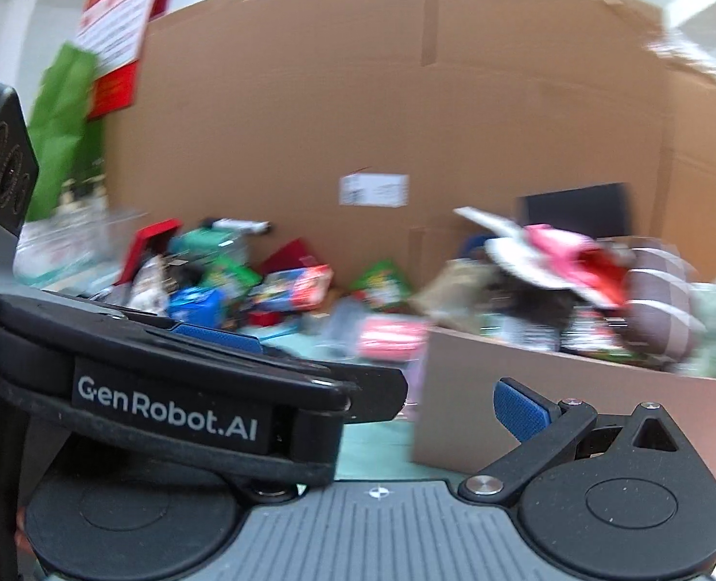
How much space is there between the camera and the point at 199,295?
0.415 meters

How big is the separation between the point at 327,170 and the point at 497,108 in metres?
0.236

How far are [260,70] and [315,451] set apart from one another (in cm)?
54.0

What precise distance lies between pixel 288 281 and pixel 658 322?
1.362 feet

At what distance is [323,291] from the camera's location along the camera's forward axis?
1.553 feet

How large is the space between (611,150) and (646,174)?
6.0cm

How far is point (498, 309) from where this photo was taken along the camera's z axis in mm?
263

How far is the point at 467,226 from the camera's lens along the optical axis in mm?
437

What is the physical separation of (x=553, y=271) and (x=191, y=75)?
60.3 cm

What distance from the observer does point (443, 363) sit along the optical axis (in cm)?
22.2

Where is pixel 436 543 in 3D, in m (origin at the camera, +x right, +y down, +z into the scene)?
(0.011, 0.037, 0.043)

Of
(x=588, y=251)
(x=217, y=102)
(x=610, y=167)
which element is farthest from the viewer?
(x=217, y=102)

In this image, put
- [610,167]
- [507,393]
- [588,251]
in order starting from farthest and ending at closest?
[610,167], [588,251], [507,393]

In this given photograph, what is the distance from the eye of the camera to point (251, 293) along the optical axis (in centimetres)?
47.5

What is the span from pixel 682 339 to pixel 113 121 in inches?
36.25

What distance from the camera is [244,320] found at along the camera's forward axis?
46.0 cm

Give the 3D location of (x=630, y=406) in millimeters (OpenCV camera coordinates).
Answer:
(171, 74, 173)

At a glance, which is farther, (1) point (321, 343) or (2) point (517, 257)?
(1) point (321, 343)

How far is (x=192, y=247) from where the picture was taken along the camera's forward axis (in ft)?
1.699

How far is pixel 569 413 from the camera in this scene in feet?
0.259

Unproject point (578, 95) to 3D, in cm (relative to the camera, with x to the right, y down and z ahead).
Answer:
(26.5, -24.0, 33.4)

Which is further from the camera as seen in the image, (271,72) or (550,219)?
(271,72)

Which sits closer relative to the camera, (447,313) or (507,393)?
(507,393)
